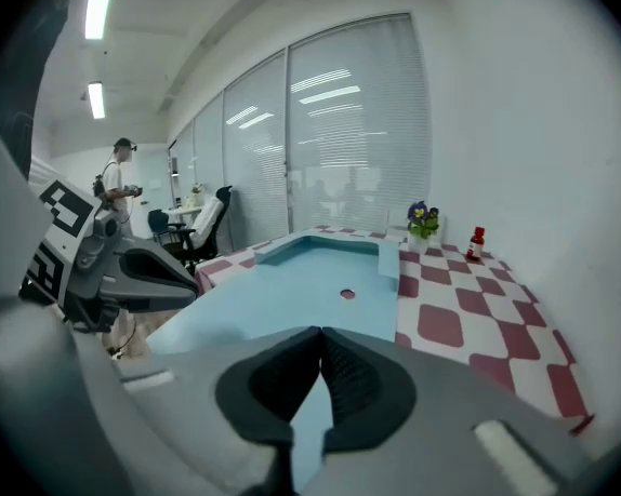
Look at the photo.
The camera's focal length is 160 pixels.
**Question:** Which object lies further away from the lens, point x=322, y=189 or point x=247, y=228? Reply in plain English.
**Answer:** Looks like point x=247, y=228.

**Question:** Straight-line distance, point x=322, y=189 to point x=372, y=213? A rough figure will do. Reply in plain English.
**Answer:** Around 0.4 m, point to point.

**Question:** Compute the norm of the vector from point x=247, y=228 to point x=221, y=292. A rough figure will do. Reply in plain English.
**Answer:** Just about 1.7 m.

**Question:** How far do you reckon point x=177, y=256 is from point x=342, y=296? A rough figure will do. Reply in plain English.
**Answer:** Around 1.9 m.

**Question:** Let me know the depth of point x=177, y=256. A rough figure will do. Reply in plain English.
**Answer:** It's 1.5 m away.

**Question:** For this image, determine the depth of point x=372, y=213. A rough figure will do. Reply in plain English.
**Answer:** 1.0 m from the camera.

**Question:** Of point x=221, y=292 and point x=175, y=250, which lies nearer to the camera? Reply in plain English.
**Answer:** Pretty sure it's point x=221, y=292.

